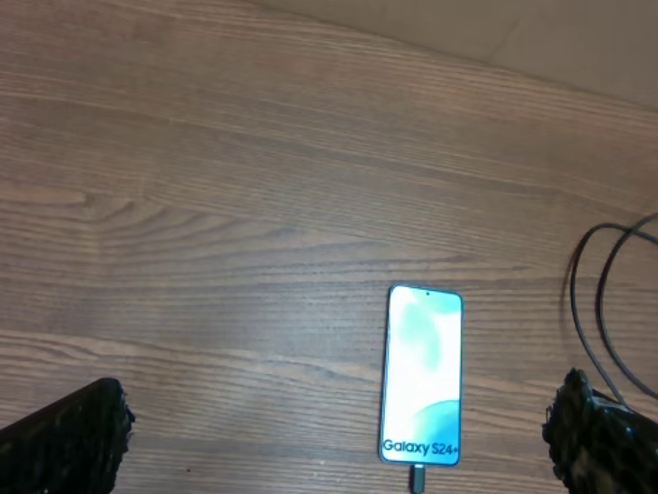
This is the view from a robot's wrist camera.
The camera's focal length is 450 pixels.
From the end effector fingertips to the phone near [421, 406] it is 339 millimetres.
